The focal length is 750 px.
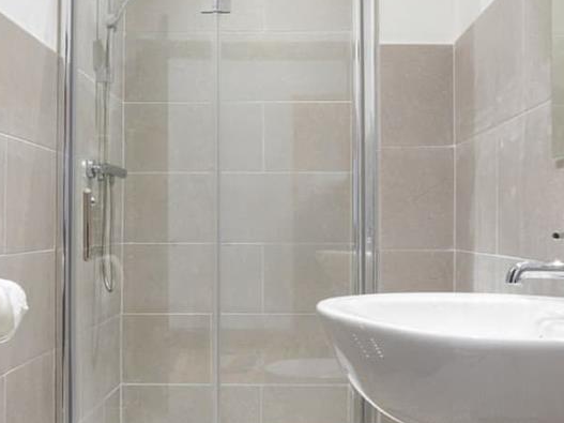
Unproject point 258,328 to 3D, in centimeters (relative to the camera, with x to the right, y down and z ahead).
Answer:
(-8, 39, 251)

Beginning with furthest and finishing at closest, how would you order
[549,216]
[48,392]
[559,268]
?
[48,392] > [549,216] > [559,268]

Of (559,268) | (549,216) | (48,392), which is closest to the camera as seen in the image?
(559,268)

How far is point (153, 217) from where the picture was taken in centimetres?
255

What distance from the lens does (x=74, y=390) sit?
2328mm

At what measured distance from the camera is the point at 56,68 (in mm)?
2353

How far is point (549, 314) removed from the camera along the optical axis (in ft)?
4.41

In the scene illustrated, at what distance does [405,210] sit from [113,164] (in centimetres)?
98

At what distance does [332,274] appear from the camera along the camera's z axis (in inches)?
98.3

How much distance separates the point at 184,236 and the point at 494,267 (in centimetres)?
102

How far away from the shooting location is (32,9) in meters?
2.14

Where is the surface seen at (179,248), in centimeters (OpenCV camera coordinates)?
(-35, 13, 254)

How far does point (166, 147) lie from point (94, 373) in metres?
0.80

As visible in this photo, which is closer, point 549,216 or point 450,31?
point 549,216

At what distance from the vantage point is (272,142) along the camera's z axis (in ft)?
8.34

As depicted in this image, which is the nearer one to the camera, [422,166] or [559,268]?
[559,268]

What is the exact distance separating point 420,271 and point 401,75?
24.8 inches

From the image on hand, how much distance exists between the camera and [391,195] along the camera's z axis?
247 cm

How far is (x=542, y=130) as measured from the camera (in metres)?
1.74

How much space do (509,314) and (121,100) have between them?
1.59 m

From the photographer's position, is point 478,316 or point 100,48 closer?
point 478,316

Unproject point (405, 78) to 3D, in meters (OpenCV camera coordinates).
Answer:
(0.39, -0.42, 2.50)

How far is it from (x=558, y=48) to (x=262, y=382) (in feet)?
4.63
